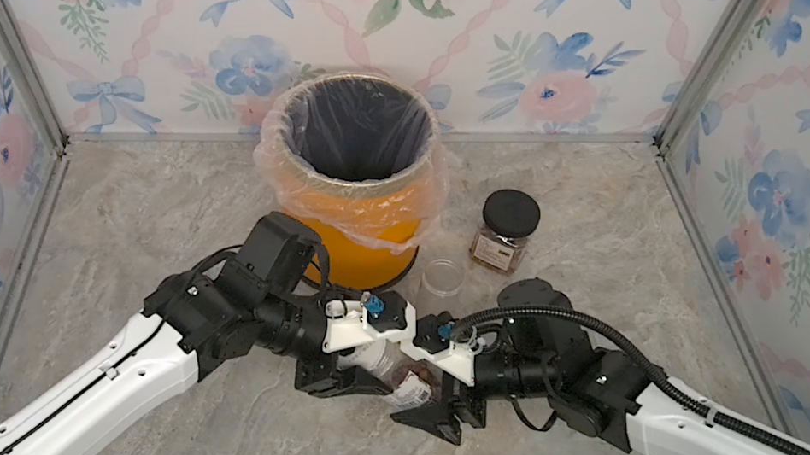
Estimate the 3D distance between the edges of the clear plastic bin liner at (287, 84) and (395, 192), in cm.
23.7
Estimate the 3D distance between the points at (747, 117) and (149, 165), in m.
1.034
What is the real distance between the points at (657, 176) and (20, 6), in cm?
115.5
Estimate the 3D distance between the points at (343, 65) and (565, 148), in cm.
45.9
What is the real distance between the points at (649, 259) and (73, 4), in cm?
104.4
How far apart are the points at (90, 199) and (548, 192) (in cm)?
82.7
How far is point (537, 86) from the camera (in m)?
1.187
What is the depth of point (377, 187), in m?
0.817
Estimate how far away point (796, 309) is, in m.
0.935
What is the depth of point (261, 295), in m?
0.570
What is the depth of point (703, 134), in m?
1.173
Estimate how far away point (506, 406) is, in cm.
90.4
